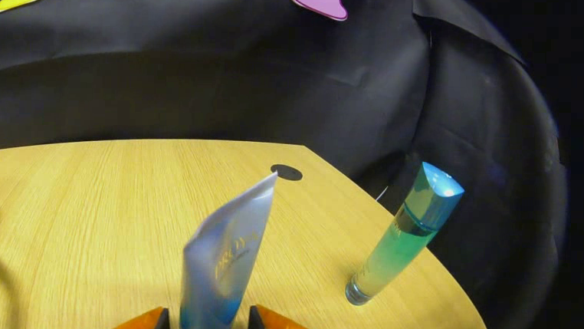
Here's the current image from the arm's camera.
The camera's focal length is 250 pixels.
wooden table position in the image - (93, 220)
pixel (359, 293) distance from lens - 17.4 cm
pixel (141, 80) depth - 32.3 cm
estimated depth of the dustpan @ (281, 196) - not in view
